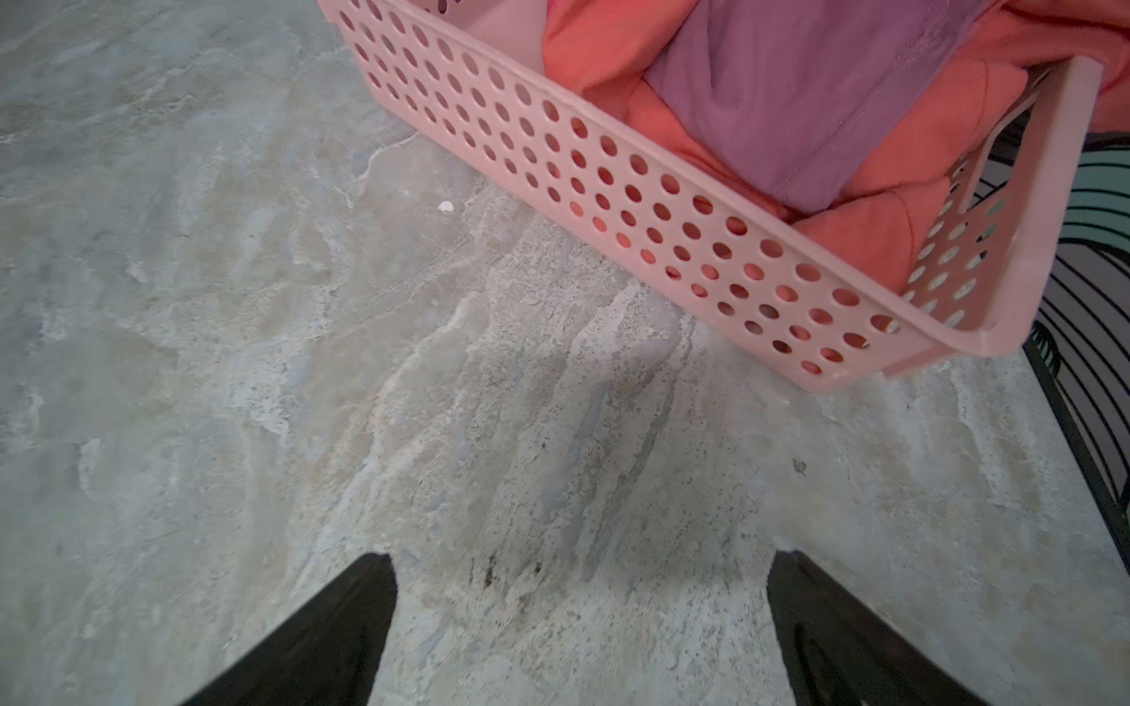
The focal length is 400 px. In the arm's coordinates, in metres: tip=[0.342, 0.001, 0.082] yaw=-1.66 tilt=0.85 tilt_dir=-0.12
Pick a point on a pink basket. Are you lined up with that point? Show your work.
Pink basket: at (672, 245)
Where the gripper would land if it went straight down: (567, 550)
Offset right in the picture ≈ 0.044 m
Offset up in the picture ≈ 0.120 m
Picture right, in the arm's axes = (cos(yaw), sin(yaw)) = (cos(-1.66), sin(-1.66)) = (-0.089, -0.996)
Picture up, in the arm's axes = (-sin(yaw), cos(yaw)) = (0.996, -0.089)
Move = offset right × picture right + offset up × picture up = 0.044 × (-0.089, -0.996) + 0.120 × (0.996, -0.089) = (0.116, -0.055) m
Target = tip + move = (0.342, 0.001) + (0.116, -0.055) = (0.458, -0.054) m
Length of the move = √(0.116² + (-0.055)²) = 0.128 m
Lined up (within 0.02 m)? 0.128 ≥ 0.02, so no
